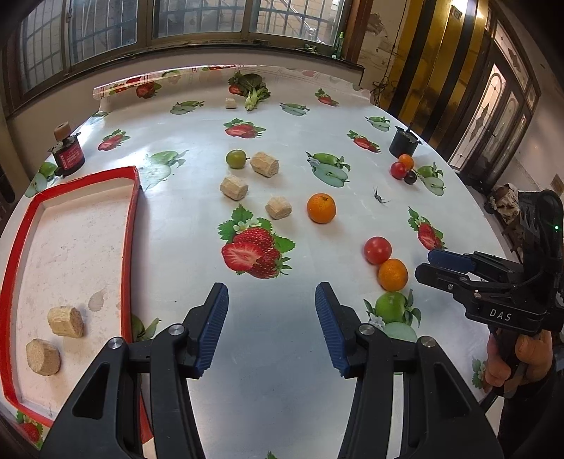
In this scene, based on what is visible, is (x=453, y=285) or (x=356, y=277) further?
(x=356, y=277)

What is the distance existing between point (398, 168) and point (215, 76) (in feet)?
1.68

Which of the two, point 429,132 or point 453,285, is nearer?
point 453,285

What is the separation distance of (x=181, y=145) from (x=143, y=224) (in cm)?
16.8

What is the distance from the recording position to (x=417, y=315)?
0.19 meters

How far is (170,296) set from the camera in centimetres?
17.3

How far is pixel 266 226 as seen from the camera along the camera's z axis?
0.776ft

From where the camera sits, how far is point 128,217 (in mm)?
184

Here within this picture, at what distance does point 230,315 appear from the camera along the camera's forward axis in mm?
172

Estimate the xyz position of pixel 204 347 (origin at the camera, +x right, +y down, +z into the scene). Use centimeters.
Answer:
(-2.6, 4.6, 7.4)

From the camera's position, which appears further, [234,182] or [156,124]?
[156,124]

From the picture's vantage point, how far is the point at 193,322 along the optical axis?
0.272 feet

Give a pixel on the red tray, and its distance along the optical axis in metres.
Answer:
(128,247), 0.175 metres

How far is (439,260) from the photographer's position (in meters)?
0.18

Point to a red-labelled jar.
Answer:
[68,155]

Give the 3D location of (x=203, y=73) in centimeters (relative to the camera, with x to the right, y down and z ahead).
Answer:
(-18.2, -42.6, 45.4)

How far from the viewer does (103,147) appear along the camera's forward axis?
0.30 meters

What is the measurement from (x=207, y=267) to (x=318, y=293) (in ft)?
0.39

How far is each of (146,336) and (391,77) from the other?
1.74 meters
